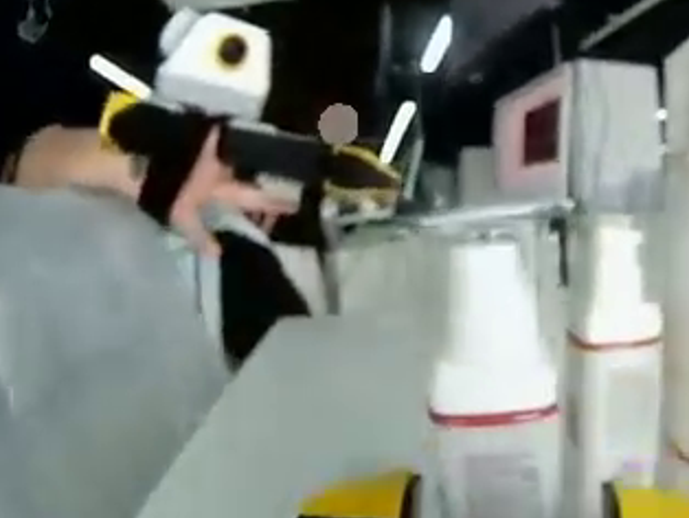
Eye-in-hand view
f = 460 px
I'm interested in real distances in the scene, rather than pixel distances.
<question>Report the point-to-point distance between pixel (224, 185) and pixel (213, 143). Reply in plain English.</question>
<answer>Just about 30 mm.</answer>
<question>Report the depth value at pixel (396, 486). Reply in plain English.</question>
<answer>Around 97 mm.</answer>
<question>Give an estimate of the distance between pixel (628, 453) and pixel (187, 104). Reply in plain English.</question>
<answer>Roughly 306 mm.</answer>
